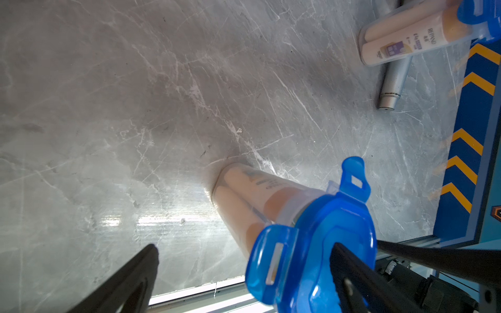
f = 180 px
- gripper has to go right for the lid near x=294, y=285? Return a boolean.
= True
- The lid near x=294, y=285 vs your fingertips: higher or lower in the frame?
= Lower
